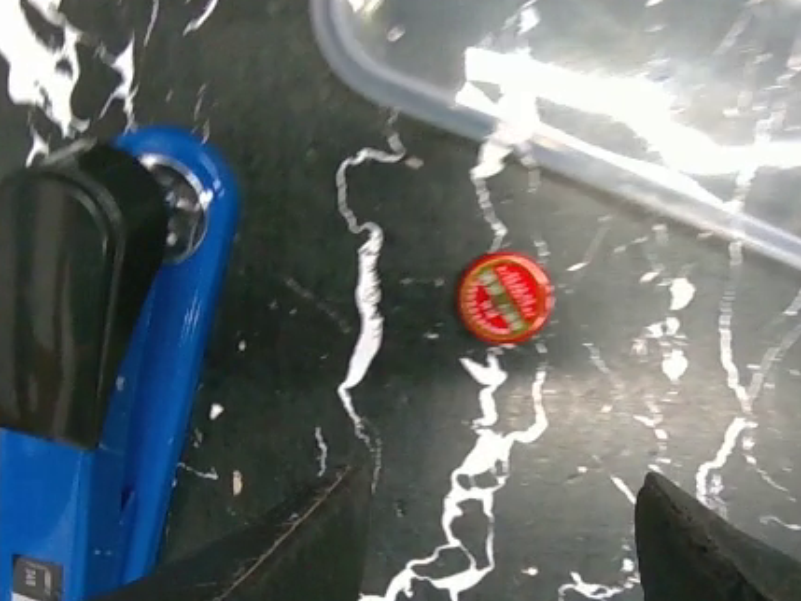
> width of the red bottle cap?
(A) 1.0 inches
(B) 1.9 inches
(A)
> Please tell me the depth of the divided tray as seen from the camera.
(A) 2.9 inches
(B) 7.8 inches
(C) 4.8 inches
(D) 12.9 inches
(B)
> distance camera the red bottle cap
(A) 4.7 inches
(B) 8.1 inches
(B)
